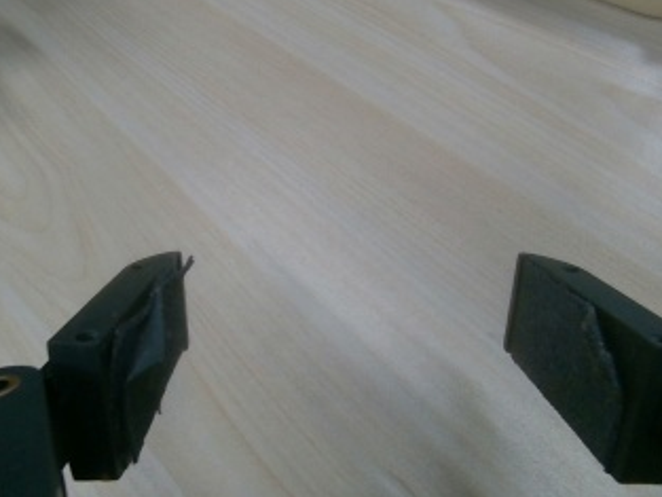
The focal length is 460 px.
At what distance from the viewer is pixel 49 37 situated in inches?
9.05

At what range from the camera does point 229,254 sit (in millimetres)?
156

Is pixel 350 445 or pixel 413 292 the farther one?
pixel 413 292

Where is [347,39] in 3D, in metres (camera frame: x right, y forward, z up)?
(0.008, 0.211, 0.096)

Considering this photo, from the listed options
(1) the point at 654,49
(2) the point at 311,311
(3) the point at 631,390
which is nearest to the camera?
(3) the point at 631,390

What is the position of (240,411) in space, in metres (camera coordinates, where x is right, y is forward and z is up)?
(-0.026, 0.129, -0.046)

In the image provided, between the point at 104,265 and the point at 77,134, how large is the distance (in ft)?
0.236

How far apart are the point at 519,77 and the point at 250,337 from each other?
148mm

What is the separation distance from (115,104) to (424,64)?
137 millimetres

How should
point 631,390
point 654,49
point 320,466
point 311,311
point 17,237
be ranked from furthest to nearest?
point 654,49, point 17,237, point 311,311, point 320,466, point 631,390

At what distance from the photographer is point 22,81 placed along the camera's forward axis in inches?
8.36

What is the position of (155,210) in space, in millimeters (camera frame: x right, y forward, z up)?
(-65, 167, 14)

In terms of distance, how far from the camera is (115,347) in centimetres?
6.4

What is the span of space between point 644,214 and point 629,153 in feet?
0.086

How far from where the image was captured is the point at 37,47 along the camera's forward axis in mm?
226

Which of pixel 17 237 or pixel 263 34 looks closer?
pixel 17 237

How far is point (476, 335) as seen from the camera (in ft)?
0.447

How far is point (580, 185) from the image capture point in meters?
0.161

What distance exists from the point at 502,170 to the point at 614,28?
9.5cm

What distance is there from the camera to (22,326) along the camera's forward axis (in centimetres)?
14.6

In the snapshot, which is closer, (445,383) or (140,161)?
(445,383)

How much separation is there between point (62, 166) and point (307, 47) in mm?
119

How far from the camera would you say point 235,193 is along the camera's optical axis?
0.169m
